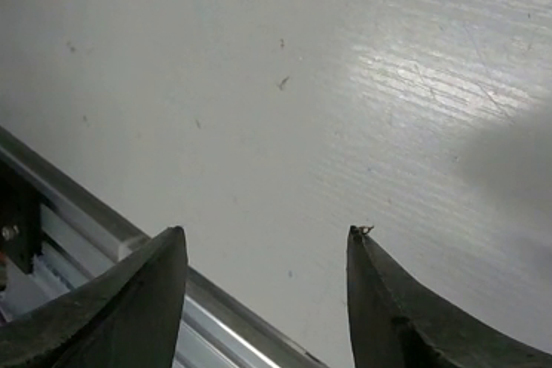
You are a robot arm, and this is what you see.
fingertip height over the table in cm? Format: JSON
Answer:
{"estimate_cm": 6.5}
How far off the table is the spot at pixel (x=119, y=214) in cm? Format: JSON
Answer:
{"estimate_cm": 0.0}
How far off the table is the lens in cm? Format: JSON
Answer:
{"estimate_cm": 16.2}
